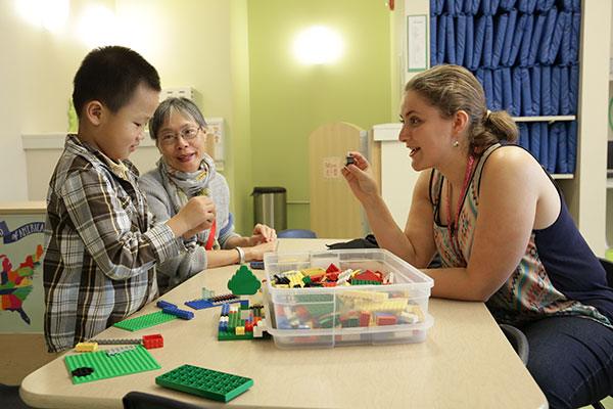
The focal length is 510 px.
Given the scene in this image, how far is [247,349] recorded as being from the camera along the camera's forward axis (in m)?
1.02

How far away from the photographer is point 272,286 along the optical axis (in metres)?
1.10

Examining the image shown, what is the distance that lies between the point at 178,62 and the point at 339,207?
1.84 m

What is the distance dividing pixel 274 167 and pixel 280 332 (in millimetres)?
4789

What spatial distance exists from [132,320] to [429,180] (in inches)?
42.6

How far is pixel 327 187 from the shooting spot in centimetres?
438

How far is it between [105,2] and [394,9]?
2.45 meters

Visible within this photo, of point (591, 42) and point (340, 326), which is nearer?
point (340, 326)

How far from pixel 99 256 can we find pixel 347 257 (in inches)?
25.4

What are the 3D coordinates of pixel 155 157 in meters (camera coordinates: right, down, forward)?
(-1.18, -0.36, 4.02)

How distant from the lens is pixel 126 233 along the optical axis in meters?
1.24

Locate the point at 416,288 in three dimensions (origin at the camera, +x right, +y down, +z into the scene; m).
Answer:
(0.23, 0.17, 1.06)

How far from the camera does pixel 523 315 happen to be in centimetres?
148

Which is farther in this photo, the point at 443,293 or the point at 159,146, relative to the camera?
the point at 159,146

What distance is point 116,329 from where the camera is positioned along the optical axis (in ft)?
3.77

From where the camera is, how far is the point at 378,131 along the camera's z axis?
329 centimetres

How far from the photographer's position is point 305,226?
5801 millimetres

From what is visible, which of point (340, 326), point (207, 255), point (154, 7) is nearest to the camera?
point (340, 326)

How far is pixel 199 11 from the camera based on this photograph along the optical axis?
4320 mm

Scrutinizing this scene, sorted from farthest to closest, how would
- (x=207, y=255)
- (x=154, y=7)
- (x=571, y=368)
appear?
(x=154, y=7), (x=207, y=255), (x=571, y=368)

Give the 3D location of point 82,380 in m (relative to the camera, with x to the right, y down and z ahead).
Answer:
(-0.38, 0.30, 0.87)

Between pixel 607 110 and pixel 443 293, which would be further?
pixel 607 110

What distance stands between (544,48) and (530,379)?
340 centimetres
